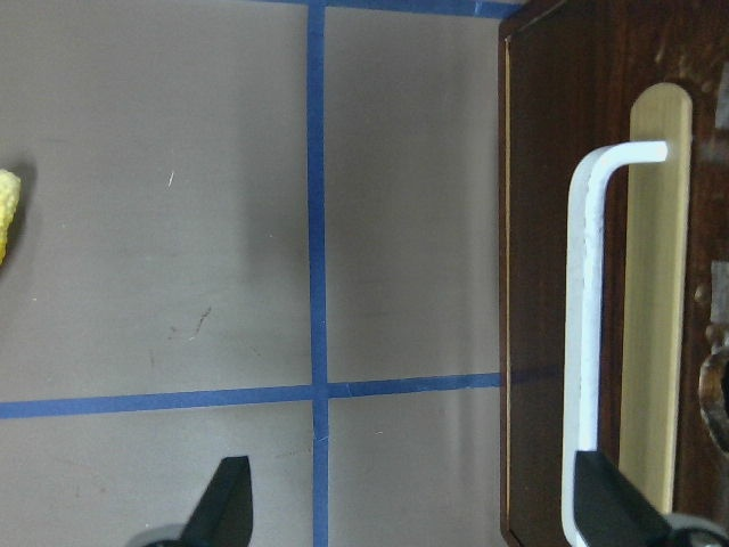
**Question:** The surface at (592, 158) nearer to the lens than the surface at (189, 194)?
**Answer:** Yes.

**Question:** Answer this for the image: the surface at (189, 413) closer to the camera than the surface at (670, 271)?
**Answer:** No.

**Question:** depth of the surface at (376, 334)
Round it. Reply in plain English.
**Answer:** Close to 34 cm.

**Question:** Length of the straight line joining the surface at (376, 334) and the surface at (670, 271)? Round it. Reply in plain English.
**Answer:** approx 19 cm

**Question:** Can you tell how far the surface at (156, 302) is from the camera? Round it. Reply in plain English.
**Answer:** About 31 cm from the camera.

